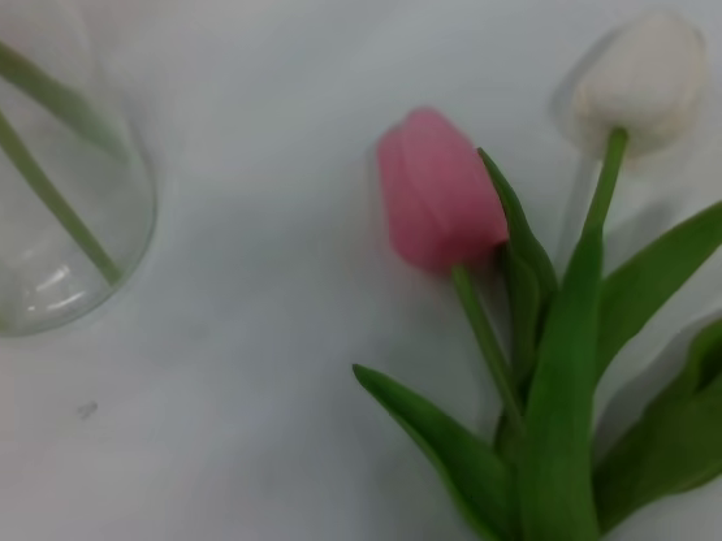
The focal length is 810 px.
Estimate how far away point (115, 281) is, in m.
0.25
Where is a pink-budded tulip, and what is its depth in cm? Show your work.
Position in the image: (445, 216)
Endpoints: (386, 209), (484, 168)
Apparent size = √((484 − 386)² + (209 − 168)²) = 106 px
True size ≈ 3.1 cm
Distance from the camera = focal length × true size / apparent size = 810 × 3.1 / 106 = 23.7 cm
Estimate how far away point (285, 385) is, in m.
0.24
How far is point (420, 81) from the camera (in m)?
0.27
